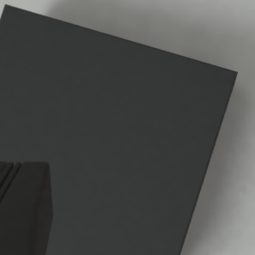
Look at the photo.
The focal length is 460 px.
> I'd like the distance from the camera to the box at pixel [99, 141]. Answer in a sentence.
Looking through the camera, the box at pixel [99, 141] is about 21.0 centimetres away.
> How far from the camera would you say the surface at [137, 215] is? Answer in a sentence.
From the lens, the surface at [137, 215] is about 20.6 centimetres away.
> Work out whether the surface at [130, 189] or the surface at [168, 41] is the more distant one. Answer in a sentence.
Between the surface at [130, 189] and the surface at [168, 41], the more distant from the lens is the surface at [168, 41].
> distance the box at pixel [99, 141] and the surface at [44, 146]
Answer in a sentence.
A string stretched from the box at pixel [99, 141] to the surface at [44, 146] would measure 2.7 centimetres.
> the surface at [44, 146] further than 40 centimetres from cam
No.
